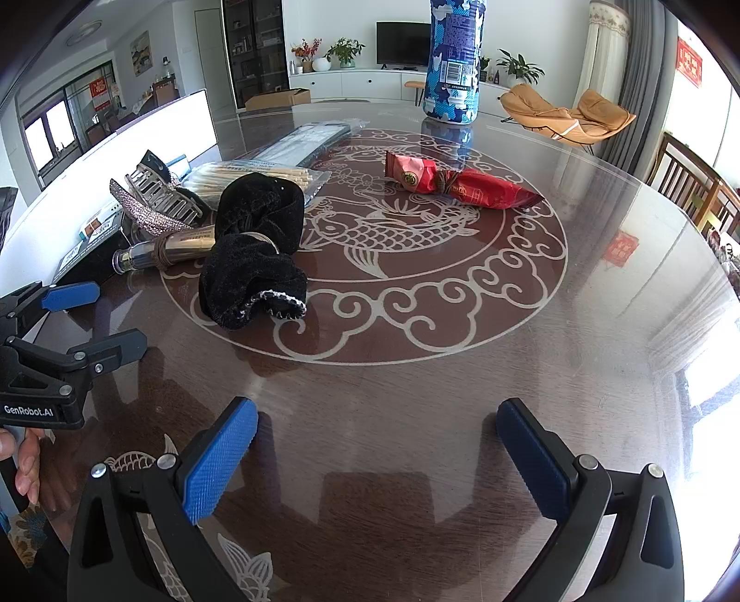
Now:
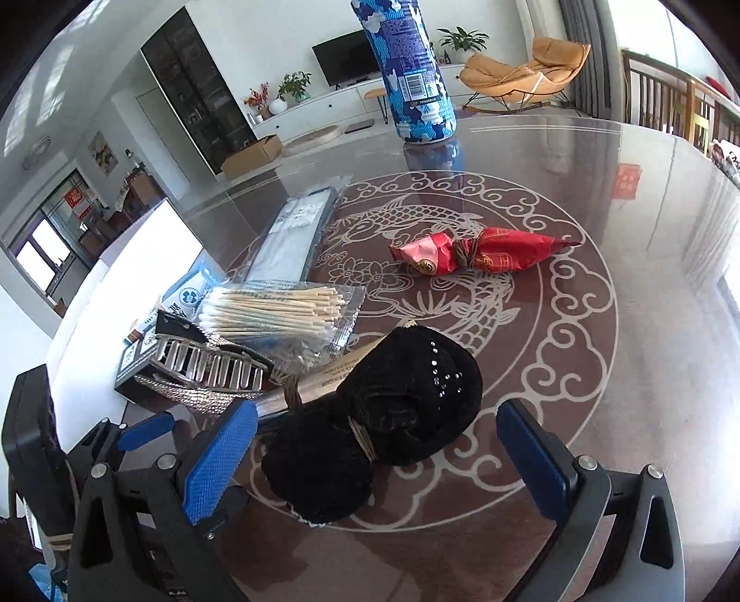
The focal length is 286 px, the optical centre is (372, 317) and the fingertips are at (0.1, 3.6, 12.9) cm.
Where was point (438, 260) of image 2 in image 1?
[422, 176]
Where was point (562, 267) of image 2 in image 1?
[524, 222]
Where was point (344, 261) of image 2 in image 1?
[342, 169]
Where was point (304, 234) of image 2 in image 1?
[309, 146]
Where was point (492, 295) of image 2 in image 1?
[458, 216]
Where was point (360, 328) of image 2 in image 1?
[338, 208]
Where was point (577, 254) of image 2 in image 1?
[542, 220]
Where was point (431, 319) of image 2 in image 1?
[401, 216]
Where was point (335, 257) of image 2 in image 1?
[335, 165]
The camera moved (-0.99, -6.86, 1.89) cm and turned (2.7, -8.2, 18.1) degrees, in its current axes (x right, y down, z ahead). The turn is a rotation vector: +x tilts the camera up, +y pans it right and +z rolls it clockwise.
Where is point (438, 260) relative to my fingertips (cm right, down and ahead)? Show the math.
Match in image 1: (422, 176)
Lens distortion: too large to triangulate
Depth ~ 16.7 cm
Right of the camera ~ 4.0 cm
Down from the camera ~ -3.4 cm
From the fingertips = (right, down, depth) - fingertips = (4.0, -3.4, 16.7) - (0.1, 3.6, 12.9) = (3.9, -7.0, 3.8) cm
Between the fingers? no
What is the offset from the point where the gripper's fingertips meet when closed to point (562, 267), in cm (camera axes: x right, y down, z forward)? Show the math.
Match in image 1: (524, 222)
Lens distortion: too large to triangulate
Depth ~ 15.6 cm
Right of the camera ~ 12.5 cm
Down from the camera ~ -3.3 cm
From the fingertips = (right, down, depth) - fingertips = (12.5, -3.3, 15.6) - (0.1, 3.6, 12.9) = (12.4, -6.9, 2.7) cm
Between the fingers? no
